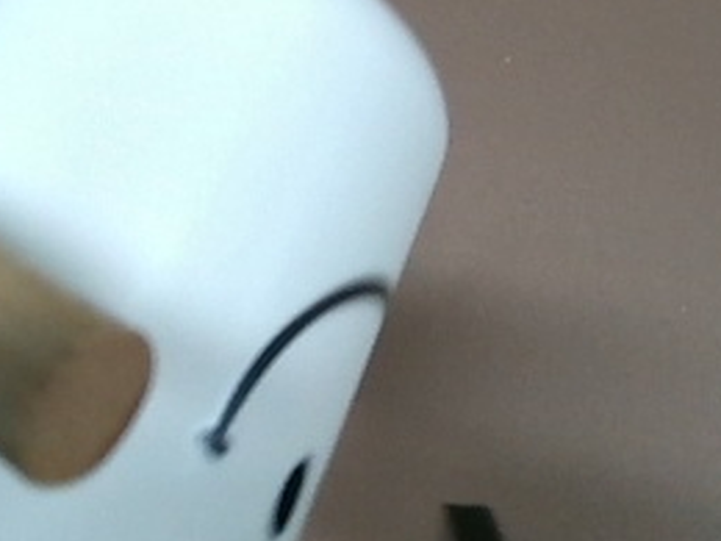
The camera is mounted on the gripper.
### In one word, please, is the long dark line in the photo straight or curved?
Curved

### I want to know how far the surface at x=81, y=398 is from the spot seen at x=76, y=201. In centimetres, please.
A string stretched from the surface at x=81, y=398 to the spot seen at x=76, y=201 would measure 3.7 centimetres.

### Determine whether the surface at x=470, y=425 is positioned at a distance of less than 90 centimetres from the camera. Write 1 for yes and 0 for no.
1

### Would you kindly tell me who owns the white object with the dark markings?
The photo can't show that

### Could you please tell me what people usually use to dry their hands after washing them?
A towel

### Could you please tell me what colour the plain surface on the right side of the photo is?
Brown

